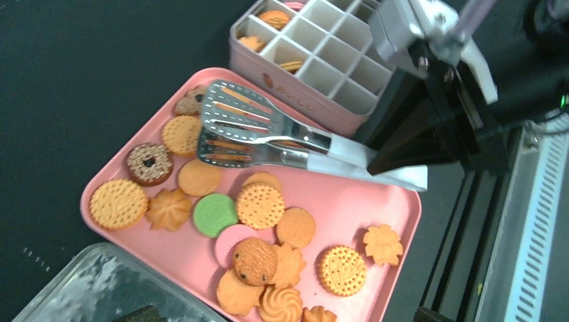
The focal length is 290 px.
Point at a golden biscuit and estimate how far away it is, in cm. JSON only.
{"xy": [119, 199], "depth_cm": 27.1}
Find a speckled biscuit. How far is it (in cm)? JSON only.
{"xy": [255, 261], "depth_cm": 26.4}
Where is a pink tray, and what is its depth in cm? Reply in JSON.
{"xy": [348, 204], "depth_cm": 32.6}
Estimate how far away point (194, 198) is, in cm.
29.5
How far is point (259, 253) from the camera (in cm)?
26.8
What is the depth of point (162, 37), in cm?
36.4
